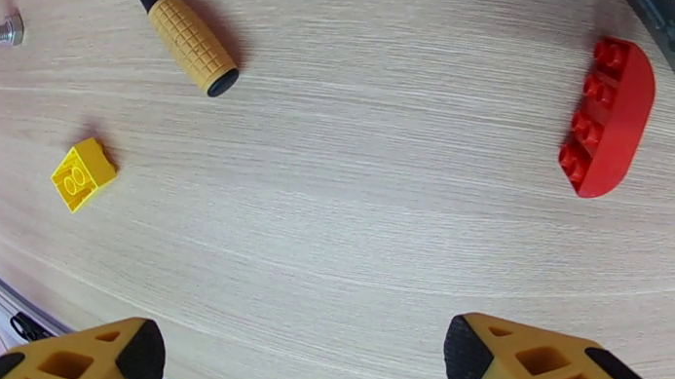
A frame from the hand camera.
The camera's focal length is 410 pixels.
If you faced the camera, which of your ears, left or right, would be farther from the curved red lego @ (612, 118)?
right

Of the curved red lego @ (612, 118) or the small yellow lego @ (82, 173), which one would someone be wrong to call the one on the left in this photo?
the curved red lego

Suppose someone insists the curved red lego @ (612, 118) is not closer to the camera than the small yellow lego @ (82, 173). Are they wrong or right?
wrong

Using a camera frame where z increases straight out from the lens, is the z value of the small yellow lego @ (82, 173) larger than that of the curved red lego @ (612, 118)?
yes

